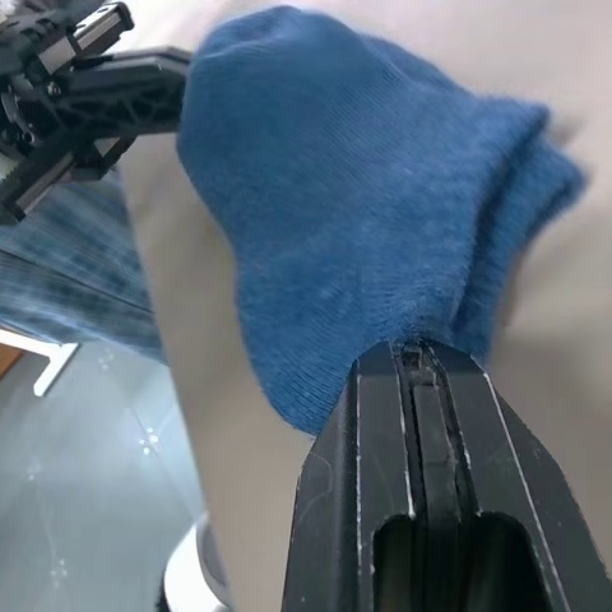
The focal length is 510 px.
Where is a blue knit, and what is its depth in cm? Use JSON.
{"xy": [362, 230], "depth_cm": 12.2}
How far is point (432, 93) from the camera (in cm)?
13.7
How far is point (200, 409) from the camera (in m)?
0.170
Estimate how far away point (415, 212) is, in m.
0.115
